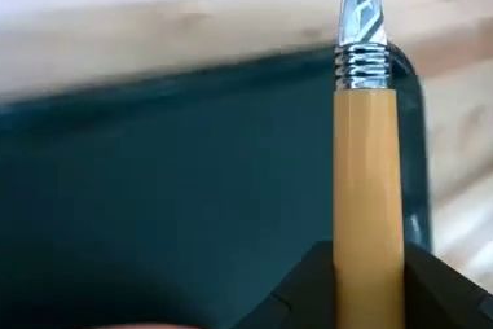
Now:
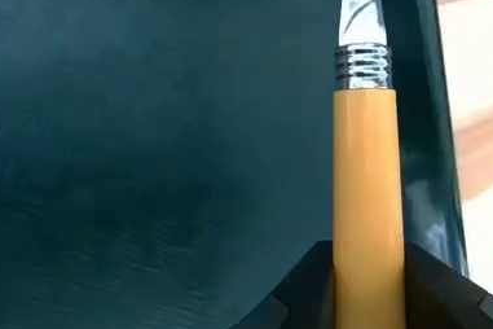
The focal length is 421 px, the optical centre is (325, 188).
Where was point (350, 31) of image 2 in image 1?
moved
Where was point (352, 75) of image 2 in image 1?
moved
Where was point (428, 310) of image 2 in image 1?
on the gripper
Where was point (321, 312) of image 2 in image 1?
on the gripper
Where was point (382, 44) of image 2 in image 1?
moved
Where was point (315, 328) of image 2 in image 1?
on the gripper
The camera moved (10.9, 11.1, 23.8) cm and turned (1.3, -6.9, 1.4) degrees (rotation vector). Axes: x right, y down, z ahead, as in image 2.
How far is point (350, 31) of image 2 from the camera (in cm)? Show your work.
Same point in image 1: it moved, so can't triangulate
Depth: about 9.0 cm
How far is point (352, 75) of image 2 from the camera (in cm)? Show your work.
Same point in image 1: it moved, so can't triangulate
Depth: about 8.9 cm
